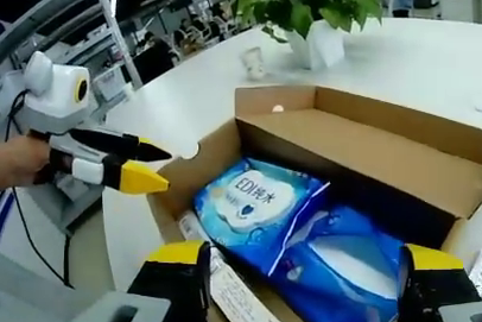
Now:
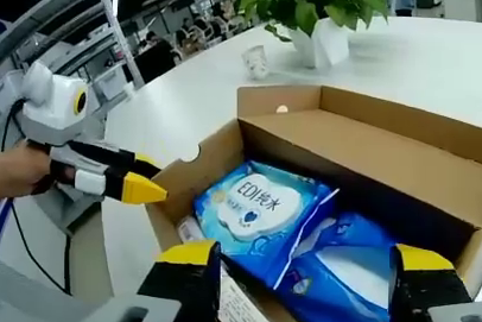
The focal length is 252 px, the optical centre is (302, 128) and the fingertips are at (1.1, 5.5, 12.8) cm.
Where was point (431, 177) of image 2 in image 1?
[418, 172]
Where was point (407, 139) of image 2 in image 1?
[398, 137]
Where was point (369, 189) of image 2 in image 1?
[358, 183]
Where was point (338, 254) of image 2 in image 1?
[330, 244]
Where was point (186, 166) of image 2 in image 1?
[186, 164]
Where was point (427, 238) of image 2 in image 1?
[412, 227]
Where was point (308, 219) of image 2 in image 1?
[300, 211]
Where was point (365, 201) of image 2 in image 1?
[354, 194]
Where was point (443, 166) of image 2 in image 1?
[431, 163]
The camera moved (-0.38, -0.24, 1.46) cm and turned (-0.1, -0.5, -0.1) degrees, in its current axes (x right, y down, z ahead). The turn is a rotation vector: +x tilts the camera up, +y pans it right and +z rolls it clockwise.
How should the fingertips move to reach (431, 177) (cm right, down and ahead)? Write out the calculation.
Match in image 1: (418, 172)
Lens distortion: too large to triangulate
Estimated depth ≈ 18.3 cm
Right of the camera ≈ 10.5 cm
Down from the camera ≈ 4.0 cm
Offset = (right, down, depth) - fingertips = (10.5, 4.0, 18.3) - (1.1, 5.5, 12.8) = (9.4, -1.5, 5.5) cm
Is that point where the fingertips would close? no
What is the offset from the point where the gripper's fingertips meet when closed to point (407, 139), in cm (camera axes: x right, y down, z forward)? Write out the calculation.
Match in image 1: (398, 137)
Lens distortion: small
Without the rotation = (398, 137) rotated by (0.1, 0.5, 0.1) degrees = (401, 137)
Parallax in x = 401 - 407 = -6 px, too small to triangulate
Estimated depth ≈ 29.0 cm
Right of the camera ≈ 12.9 cm
Down from the camera ≈ 1.4 cm
Offset = (right, down, depth) - fingertips = (12.9, 1.4, 29.0) - (1.1, 5.5, 12.8) = (11.8, -4.1, 16.2) cm
Is that point where the fingertips would close? no
